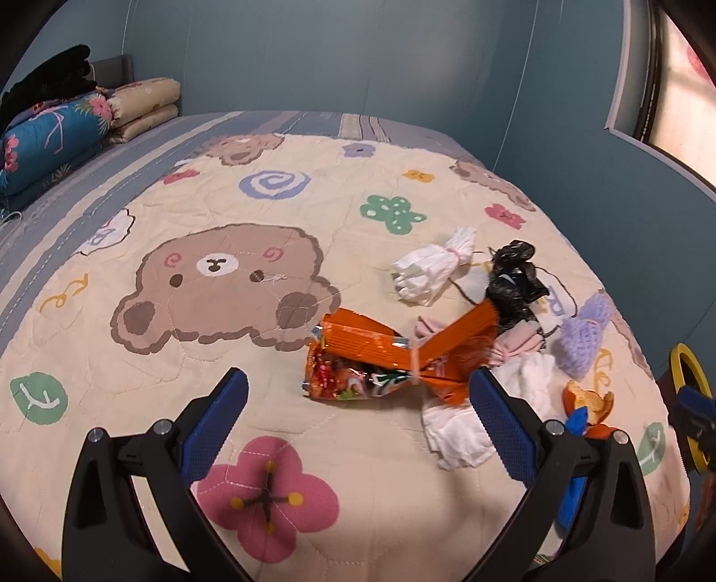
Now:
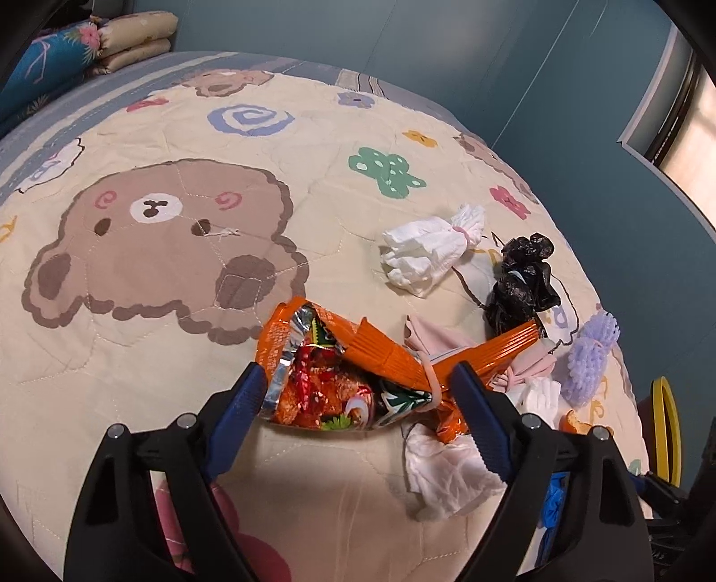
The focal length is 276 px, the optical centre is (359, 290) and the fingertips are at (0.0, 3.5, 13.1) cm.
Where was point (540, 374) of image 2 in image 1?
[533, 350]
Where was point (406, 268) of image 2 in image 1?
[410, 286]
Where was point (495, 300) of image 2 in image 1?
[486, 299]
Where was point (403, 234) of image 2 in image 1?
[407, 261]
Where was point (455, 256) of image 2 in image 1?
[447, 271]
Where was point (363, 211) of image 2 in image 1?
[376, 249]
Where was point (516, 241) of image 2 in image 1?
[501, 250]
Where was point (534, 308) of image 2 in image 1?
[523, 301]
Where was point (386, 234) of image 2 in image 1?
[394, 264]
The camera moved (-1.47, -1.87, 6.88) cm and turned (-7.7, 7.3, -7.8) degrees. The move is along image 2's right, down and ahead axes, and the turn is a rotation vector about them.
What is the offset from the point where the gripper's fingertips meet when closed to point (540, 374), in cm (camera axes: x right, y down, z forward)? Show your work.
Same point in image 1: (533, 350)
Lens distortion: too large to triangulate
Depth ≈ 16.3 cm
Right of the camera ≈ 13.2 cm
Down from the camera ≈ 6.2 cm
Offset = (right, down, depth) - fingertips = (13.2, 6.2, 16.3) - (0.0, 3.5, 13.1) = (13.2, 2.7, 3.2) cm
Between the fingers? no
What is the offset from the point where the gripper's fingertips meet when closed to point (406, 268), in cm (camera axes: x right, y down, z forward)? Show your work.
Same point in image 1: (410, 286)
Lens distortion: small
Corrected for the turn = (410, 286) rotated by (7.7, -7.3, 7.8) degrees = (377, 254)
Shift in x = 377 - 406 = -29 px
Pixels from centre = 377 - 359 = 18 px
Depth = (focal length × move right - pixels from centre × move ahead) / shift = (276 × (-1.47) - 18 × 6.88) / (-29) = (-405.72 - 123.84) / (-29) = -529.56 / (-29) = 18.3 cm
Right of the camera = (x - centre x) × depth / focal length = (406 - 359) × 18.3 / 276 = 3.1 cm
Down from the camera = (y - centre y) × depth / focal length = (268 - 290) × 18.3 / 276 = -1.5 cm
Offset = (right, down, depth) - fingertips = (3.1, -1.5, 18.3) - (0.0, 3.5, 13.1) = (3.1, -5.0, 5.2) cm
Between the fingers? no
